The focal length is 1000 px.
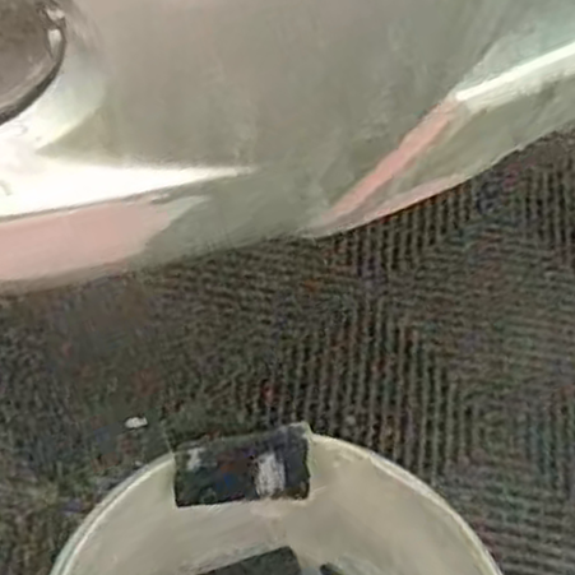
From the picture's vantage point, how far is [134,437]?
3.201 ft

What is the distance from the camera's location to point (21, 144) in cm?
41.9

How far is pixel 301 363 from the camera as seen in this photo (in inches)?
40.77

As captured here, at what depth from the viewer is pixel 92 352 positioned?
3.308ft

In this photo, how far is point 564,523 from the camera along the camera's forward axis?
100.3 cm

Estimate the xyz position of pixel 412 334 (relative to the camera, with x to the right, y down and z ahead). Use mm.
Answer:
(131, 50, 1070)

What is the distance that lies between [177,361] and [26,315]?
0.545 feet

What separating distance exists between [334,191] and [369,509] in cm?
28.8

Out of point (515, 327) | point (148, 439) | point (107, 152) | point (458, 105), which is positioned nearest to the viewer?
point (107, 152)

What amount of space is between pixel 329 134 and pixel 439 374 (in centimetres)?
62.4

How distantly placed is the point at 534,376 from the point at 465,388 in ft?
0.259

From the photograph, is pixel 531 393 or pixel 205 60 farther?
pixel 531 393

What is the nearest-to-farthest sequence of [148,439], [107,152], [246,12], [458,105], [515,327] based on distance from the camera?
[246,12] < [107,152] < [458,105] < [148,439] < [515,327]

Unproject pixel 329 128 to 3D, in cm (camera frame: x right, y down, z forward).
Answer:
(1.9, -7.3, 46.2)

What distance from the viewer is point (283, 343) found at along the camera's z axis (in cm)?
104.3

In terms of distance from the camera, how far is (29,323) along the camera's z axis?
102.0 cm

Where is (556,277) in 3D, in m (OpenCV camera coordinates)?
(0.300, -0.012, 1.143)

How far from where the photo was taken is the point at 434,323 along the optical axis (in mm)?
1079

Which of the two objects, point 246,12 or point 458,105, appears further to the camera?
point 458,105

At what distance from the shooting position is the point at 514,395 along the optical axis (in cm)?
105.7

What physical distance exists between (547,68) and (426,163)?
75 millimetres

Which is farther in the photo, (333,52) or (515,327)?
(515,327)

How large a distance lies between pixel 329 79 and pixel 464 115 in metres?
0.095
